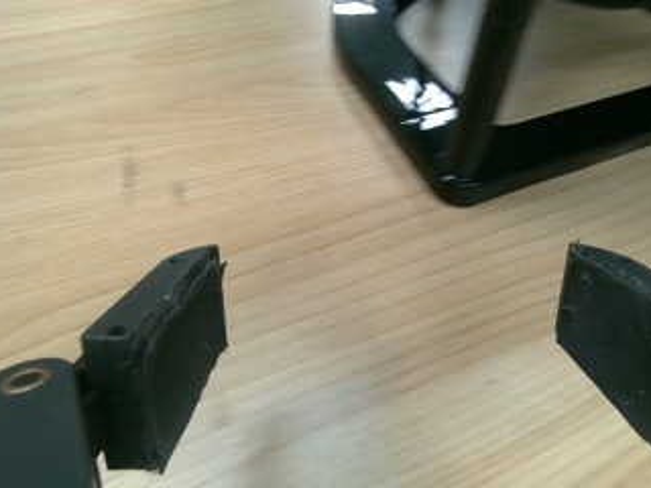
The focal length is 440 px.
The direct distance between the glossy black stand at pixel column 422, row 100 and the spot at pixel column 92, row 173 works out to 0.156 m.
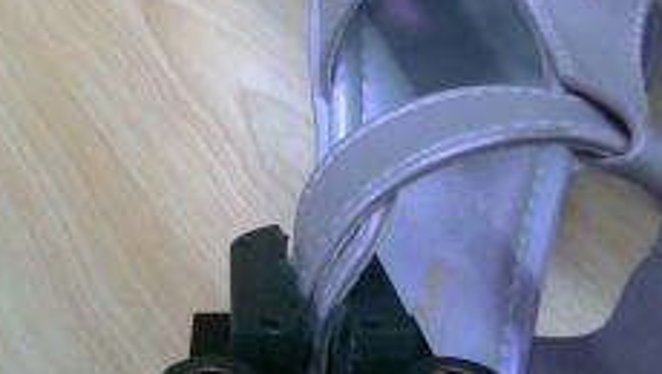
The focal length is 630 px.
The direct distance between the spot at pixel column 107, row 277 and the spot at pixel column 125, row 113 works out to 0.056 m.
